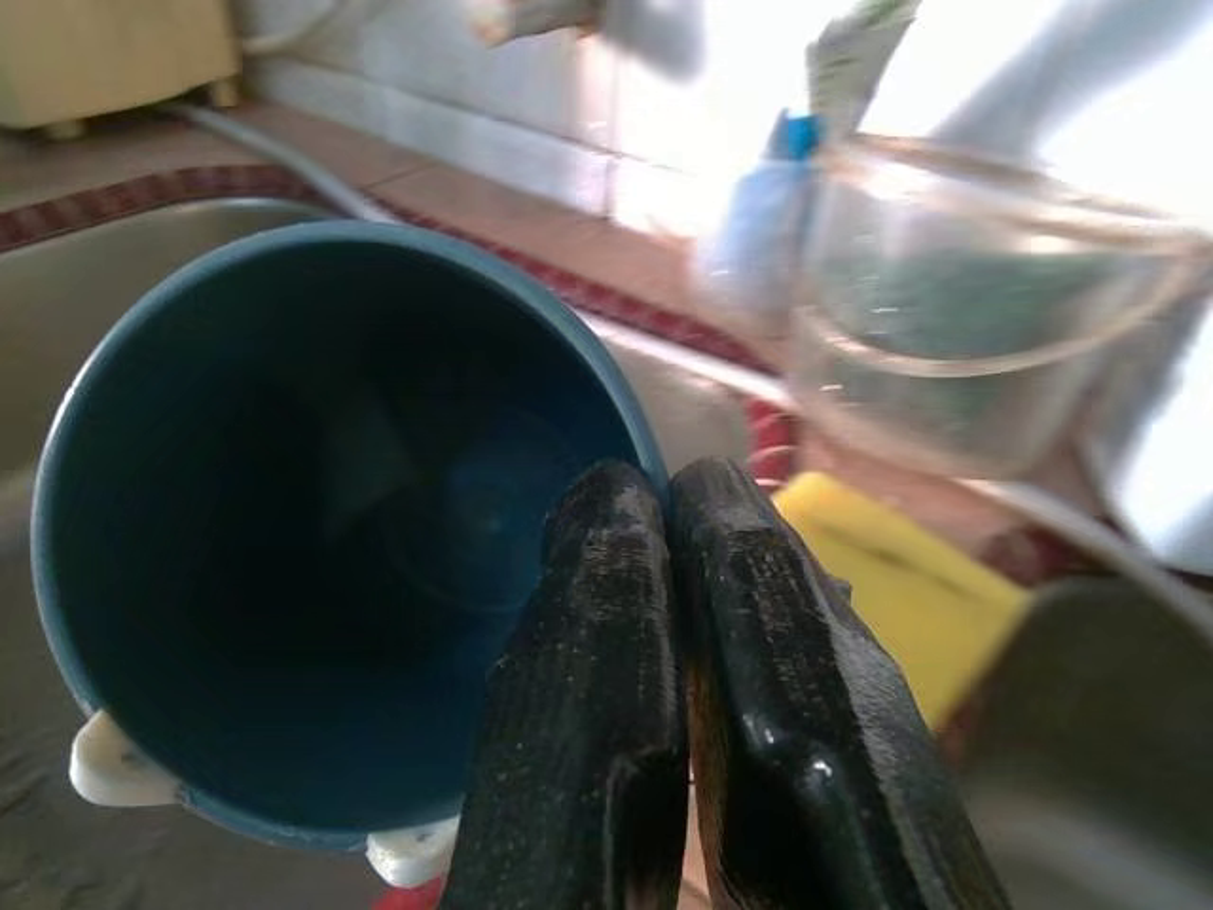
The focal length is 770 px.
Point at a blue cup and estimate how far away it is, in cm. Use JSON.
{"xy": [309, 455], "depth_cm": 15.6}
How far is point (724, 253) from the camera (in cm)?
32.5
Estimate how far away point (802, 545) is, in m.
0.075
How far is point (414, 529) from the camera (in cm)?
17.0
